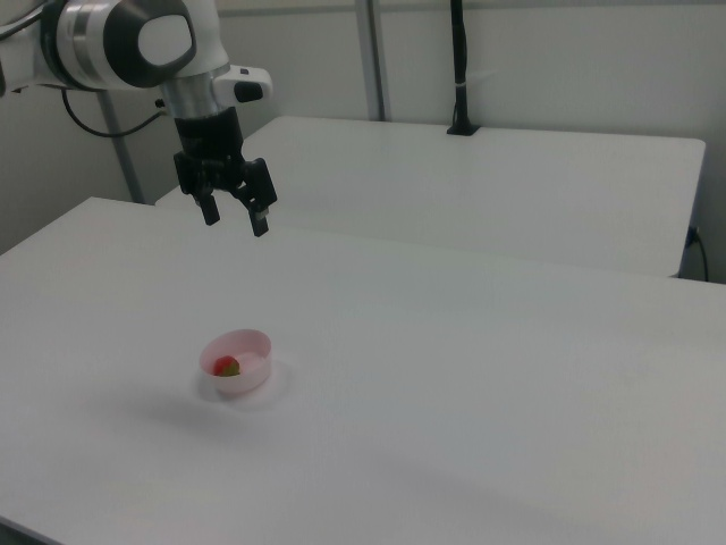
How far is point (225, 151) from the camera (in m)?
0.842
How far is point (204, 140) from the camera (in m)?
0.828
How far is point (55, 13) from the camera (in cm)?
72.1
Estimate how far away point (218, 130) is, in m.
0.828
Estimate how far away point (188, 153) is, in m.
0.848
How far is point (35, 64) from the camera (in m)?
0.730
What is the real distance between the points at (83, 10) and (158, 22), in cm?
7.7
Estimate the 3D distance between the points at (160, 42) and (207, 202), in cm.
26.9
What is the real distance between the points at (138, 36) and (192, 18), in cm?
9.0
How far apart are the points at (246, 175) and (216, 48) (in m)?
0.151
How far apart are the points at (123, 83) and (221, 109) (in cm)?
14.3
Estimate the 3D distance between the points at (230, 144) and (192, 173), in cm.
10.9
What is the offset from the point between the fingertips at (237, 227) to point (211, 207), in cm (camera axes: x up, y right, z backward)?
2.9, -3.8, -1.3
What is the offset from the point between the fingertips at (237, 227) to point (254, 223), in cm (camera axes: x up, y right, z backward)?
0.3, 3.0, 4.5
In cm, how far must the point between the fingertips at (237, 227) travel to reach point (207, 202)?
5.5
